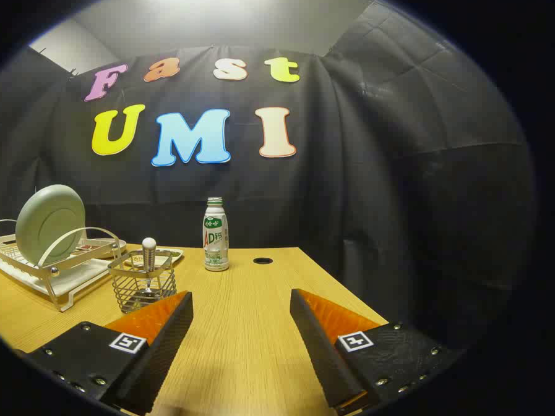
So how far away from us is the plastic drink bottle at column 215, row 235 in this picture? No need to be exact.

0.44 m.

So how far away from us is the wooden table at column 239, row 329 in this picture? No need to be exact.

0.21 m.

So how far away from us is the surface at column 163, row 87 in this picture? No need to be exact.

0.72 m.

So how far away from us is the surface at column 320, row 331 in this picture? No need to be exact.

0.08 m.

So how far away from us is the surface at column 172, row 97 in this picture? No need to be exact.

0.73 m.

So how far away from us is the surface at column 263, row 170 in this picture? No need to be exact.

0.83 m.

